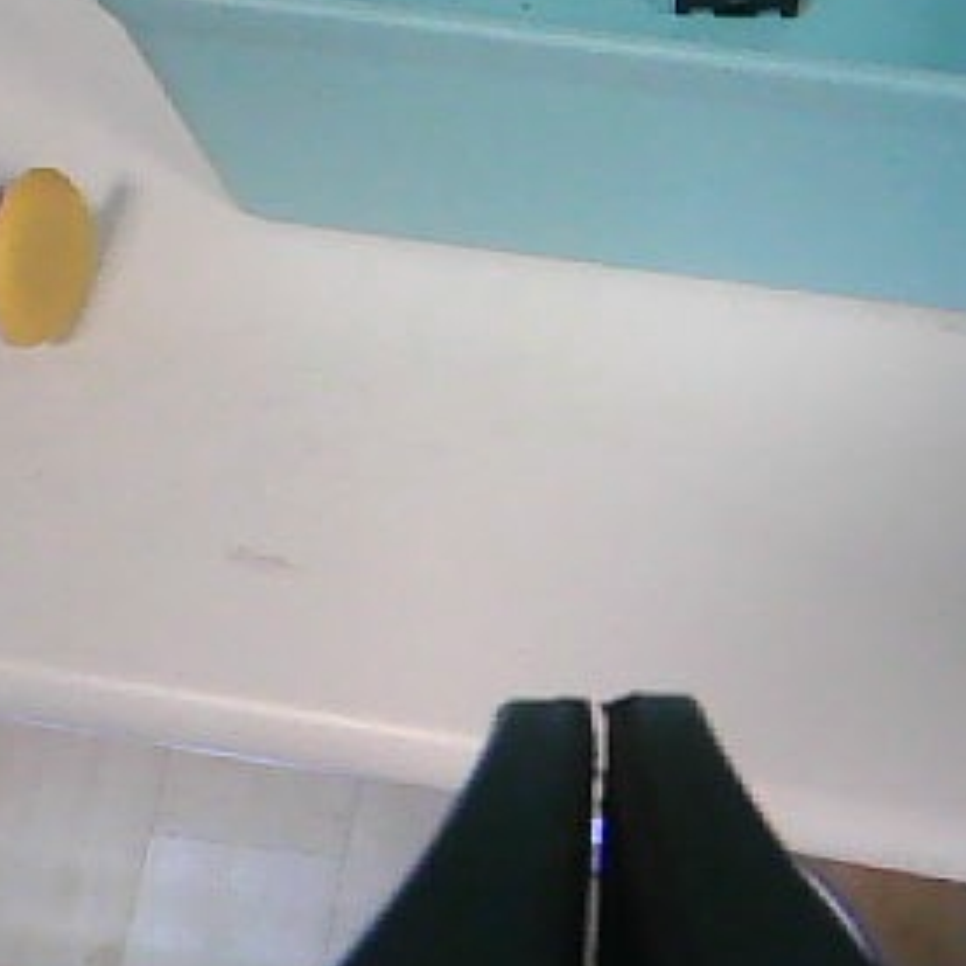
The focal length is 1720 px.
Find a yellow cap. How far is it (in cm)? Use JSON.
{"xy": [36, 246], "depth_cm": 35.7}
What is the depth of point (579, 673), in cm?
35.4
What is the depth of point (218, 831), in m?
1.091
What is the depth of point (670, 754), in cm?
10.3
